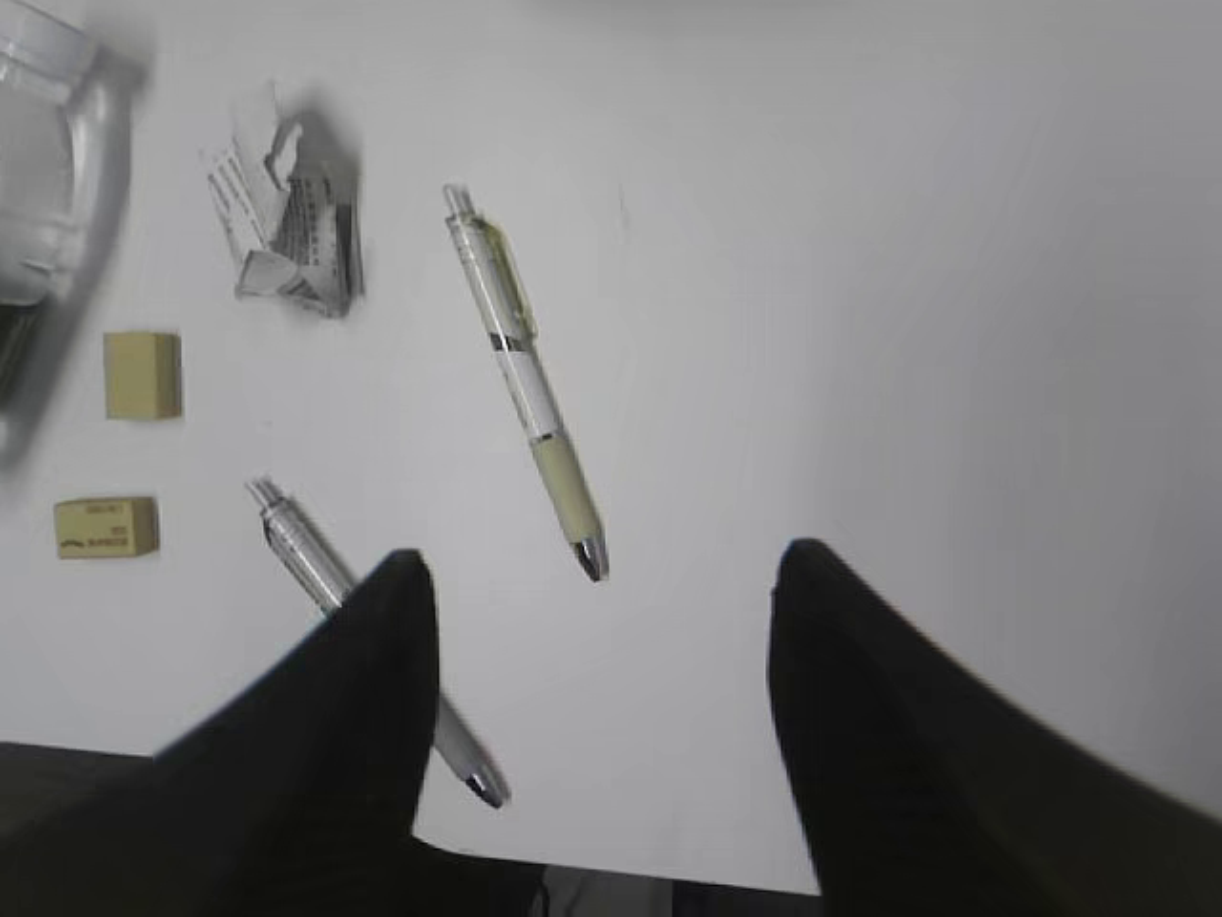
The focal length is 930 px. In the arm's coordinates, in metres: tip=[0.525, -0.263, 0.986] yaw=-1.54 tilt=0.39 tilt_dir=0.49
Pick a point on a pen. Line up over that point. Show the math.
Pen: pixel (482, 247)
Spot straight below the gripper: (702, 453)
Gap right in the picture ≈ -0.074 m
Gap up in the picture ≈ 0.070 m
Picture right, in the arm's axes = (cos(yaw), sin(yaw)) = (cos(-1.54), sin(-1.54)) = (0.031, -1.000)
Picture up, in the arm's axes = (-sin(yaw), cos(yaw)) = (1.000, 0.031)
Move = gap right × picture right + gap up × picture up = -0.074 × (0.031, -1.000) + 0.070 × (1.000, 0.031) = (0.068, 0.076) m
Target = tip + move = (0.525, -0.263) + (0.068, 0.076) = (0.593, -0.187) m
Distance to move = √(0.068² + 0.076²) = 0.102 m
Already lined up (within 0.02 m)? 0.102 ≥ 0.02, so no
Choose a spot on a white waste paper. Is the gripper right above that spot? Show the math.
White waste paper: pixel (291, 230)
Spot straight below the gripper: (702, 453)
Gap right in the picture ≈ -0.140 m
Gap up in the picture ≈ 0.076 m
Picture right, in the arm's axes = (cos(yaw), sin(yaw)) = (cos(-1.54), sin(-1.54)) = (0.031, -1.000)
Picture up, in the arm's axes = (-sin(yaw), cos(yaw)) = (1.000, 0.031)
Move = gap right × picture right + gap up × picture up = -0.140 × (0.031, -1.000) + 0.076 × (1.000, 0.031) = (0.072, 0.142) m
Target = tip + move = (0.525, -0.263) + (0.072, 0.142) = (0.597, -0.121) m
Distance to move = √(0.072² + 0.142²) = 0.159 m
Lined up (within 0.02 m)? 0.159 ≥ 0.02, so no
